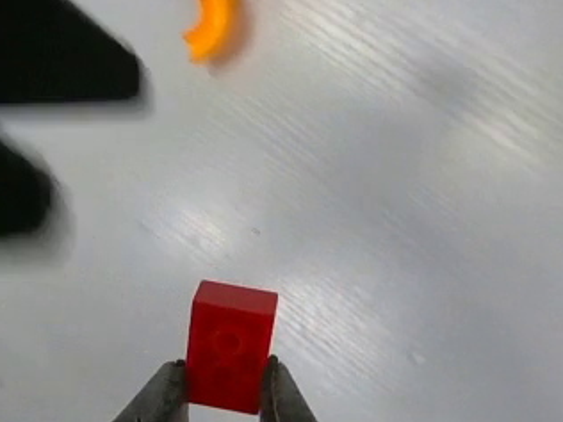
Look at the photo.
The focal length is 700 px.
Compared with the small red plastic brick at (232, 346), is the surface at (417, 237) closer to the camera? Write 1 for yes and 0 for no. 0
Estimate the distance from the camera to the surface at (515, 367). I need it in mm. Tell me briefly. Depth: 324 millimetres.
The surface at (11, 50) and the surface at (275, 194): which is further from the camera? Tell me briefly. The surface at (275, 194) lies farther out.
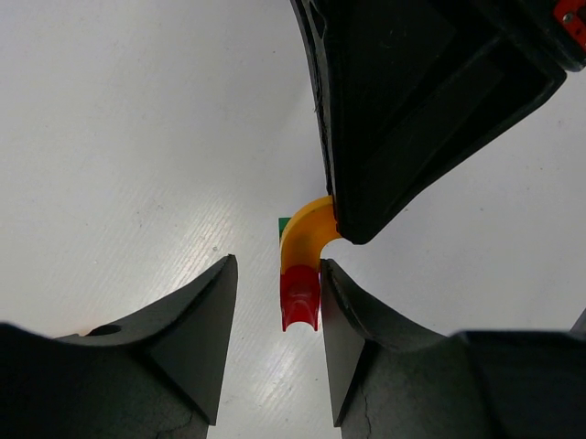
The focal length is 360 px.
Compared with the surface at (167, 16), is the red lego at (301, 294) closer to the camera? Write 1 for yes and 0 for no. 1
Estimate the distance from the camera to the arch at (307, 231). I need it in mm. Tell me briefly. Depth: 139 millimetres.
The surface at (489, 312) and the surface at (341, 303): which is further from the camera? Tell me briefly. The surface at (489, 312) lies farther out.
